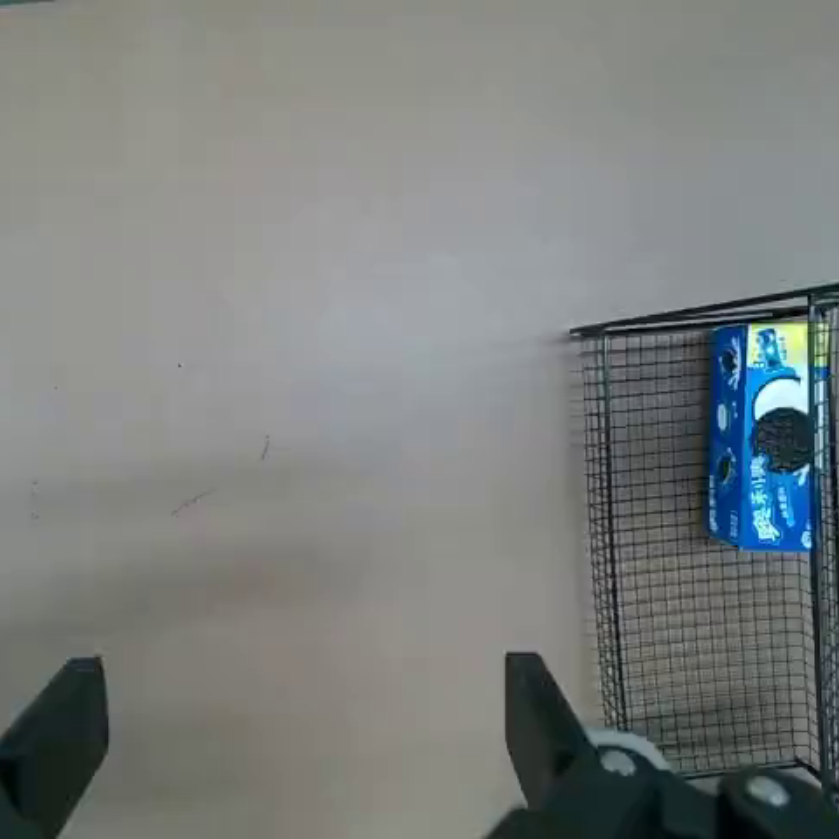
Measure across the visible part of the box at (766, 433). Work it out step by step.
Physical size ≈ 17.1 cm
Edges: (763, 548), (770, 323)
Size in pixels = √((770 − 763)² + (548 − 323)²) = 225 px
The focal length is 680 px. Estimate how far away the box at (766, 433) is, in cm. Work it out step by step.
Distance from the camera = focal length × physical size / size in pixels = 680 × 17.1 / 225 = 51.7 cm
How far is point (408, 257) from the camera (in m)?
0.553
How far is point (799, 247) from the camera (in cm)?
56.1
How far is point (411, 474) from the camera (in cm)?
56.5
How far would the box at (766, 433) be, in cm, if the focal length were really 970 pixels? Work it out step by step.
Distance from the camera = focal length × physical size / size in pixels = 970 × 17.1 / 225 = 73.7 cm
